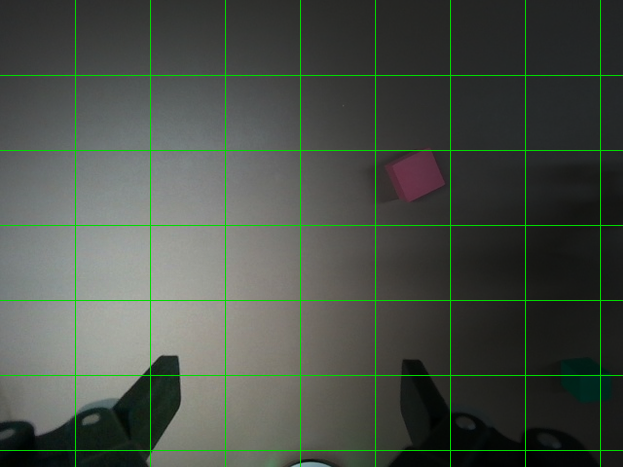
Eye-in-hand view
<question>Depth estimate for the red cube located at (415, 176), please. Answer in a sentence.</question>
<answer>I'd say 54.1 cm.</answer>
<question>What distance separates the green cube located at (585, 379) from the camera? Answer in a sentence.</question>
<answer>That's 60.7 cm.</answer>
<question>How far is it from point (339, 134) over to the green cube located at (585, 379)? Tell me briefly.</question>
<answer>Around 56.0 cm, point to point.</answer>
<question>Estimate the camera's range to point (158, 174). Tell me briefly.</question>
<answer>60.5 cm.</answer>
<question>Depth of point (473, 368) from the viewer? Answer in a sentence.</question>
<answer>Its depth is about 66.0 cm.</answer>
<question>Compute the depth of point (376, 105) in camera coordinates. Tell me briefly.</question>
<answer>Around 58.0 cm.</answer>
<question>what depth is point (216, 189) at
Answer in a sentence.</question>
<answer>It's about 60.8 cm away.</answer>
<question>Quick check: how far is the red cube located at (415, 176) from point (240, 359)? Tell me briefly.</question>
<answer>42.8 cm</answer>
